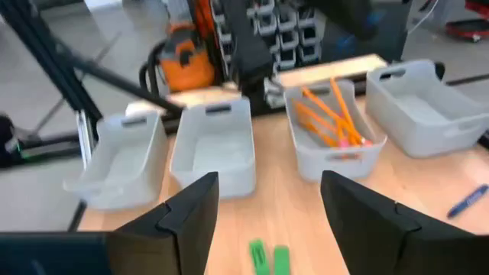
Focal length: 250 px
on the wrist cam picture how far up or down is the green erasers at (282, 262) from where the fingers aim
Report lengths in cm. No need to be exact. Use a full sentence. To line the gripper up with the green erasers at (282, 262) in its own frame, it must move 22 centimeters down.
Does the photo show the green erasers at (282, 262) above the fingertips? No.
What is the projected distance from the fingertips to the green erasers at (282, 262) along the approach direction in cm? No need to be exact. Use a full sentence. The axial distance from the jaws to the green erasers at (282, 262) is 16 centimeters.
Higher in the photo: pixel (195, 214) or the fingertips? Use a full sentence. In the photo, the fingertips appear higher than pixel (195, 214).
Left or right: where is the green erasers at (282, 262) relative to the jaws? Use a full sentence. To center on the green erasers at (282, 262), the arm must translate right.
